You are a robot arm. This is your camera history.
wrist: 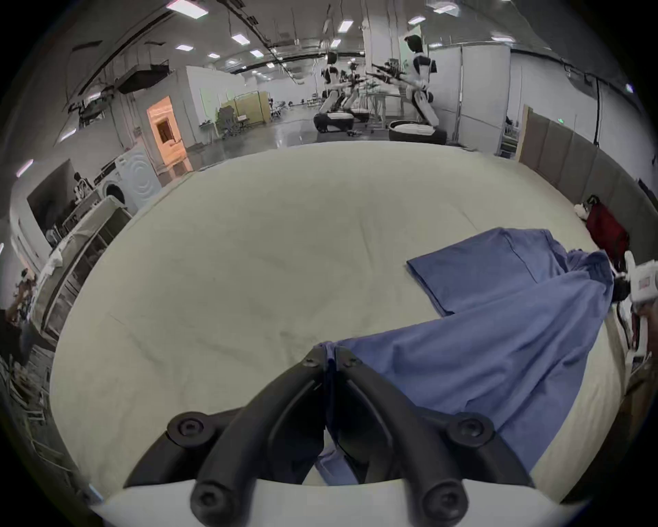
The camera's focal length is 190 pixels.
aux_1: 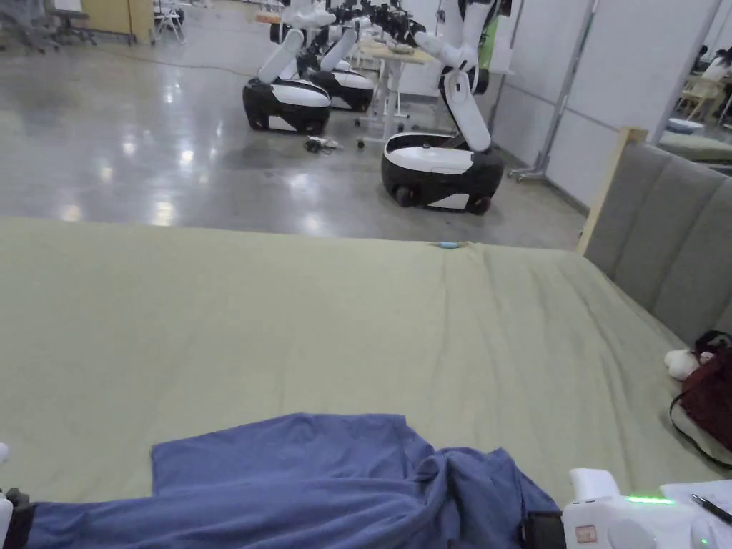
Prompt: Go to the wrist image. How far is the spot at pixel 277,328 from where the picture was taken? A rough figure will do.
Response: 19 cm

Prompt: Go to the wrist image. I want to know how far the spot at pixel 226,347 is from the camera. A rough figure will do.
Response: 18 cm

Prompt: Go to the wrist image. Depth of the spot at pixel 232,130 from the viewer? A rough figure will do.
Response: 472 cm

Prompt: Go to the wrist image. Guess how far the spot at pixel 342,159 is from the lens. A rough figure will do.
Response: 54 cm

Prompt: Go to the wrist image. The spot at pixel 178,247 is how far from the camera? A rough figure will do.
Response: 31 cm

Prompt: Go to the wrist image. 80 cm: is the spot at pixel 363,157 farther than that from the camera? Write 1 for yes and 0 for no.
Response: 0

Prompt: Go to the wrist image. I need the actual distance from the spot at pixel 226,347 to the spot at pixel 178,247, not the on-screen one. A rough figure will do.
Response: 27 cm

